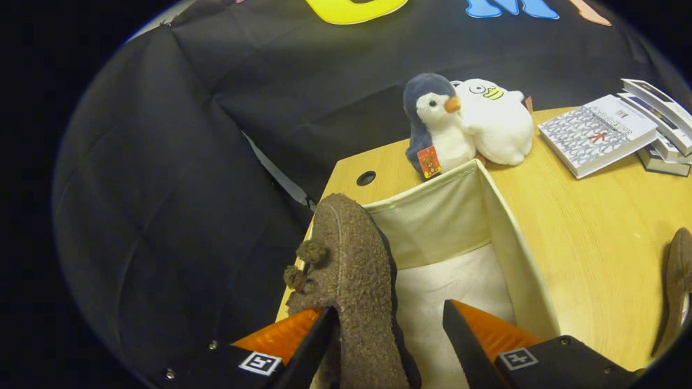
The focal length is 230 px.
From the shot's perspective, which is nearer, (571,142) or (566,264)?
(566,264)

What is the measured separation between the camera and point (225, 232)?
0.696m

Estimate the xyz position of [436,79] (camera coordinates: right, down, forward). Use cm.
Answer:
(13.3, -21.7, 30.5)

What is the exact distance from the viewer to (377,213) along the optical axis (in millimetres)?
232

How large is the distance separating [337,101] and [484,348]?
2.507ft

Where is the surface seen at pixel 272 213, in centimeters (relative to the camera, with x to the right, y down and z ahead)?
(-28.6, 7.8, 85.0)

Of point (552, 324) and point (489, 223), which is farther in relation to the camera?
point (489, 223)

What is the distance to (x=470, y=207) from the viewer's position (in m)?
0.222

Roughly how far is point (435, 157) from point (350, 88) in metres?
0.454

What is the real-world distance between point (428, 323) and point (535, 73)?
0.810m

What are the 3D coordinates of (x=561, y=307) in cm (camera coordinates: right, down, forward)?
(25.7, 15.4, 15.1)

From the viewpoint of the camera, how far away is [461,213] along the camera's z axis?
229mm

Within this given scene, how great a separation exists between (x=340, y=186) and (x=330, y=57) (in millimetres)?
464

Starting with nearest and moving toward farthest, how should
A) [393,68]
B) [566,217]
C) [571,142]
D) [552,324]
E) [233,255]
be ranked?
[552,324], [566,217], [571,142], [393,68], [233,255]

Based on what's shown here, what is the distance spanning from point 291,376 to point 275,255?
817 millimetres

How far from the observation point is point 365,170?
61.8 cm

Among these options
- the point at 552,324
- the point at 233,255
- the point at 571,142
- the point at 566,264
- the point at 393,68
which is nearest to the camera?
the point at 552,324

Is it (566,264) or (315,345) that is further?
(566,264)

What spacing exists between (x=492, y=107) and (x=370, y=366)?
0.420 meters

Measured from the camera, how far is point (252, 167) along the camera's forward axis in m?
0.827

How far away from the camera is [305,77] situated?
648mm

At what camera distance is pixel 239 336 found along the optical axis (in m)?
0.579

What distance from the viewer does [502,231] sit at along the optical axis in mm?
176
